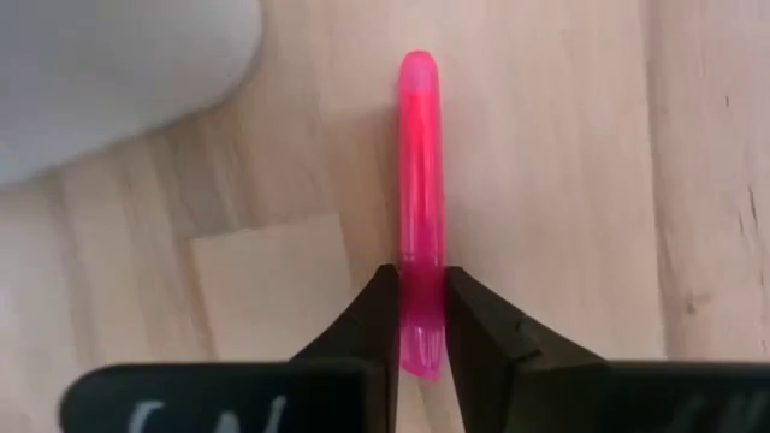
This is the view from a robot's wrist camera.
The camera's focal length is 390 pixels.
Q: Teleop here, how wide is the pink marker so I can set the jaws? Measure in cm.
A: approx. 1.1 centimeters
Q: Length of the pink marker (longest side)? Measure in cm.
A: approx. 8.6 centimeters
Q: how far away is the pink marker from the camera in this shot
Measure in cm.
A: approx. 9.9 centimeters
